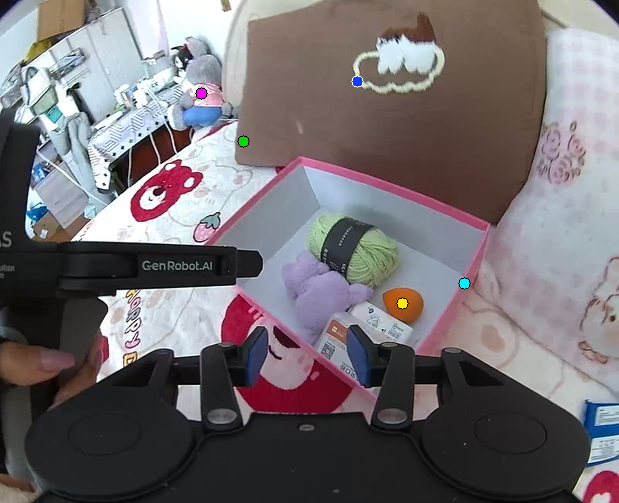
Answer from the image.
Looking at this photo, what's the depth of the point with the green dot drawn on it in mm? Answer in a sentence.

It's about 612 millimetres away.

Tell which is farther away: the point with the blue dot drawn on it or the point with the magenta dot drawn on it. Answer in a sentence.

I'd go with the point with the magenta dot drawn on it.

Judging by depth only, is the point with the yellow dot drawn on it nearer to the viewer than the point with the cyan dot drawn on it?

nope

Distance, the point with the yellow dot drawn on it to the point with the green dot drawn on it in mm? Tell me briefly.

About 516 millimetres apart.

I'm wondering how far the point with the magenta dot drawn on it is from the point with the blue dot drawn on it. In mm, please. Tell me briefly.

Roughly 931 millimetres.

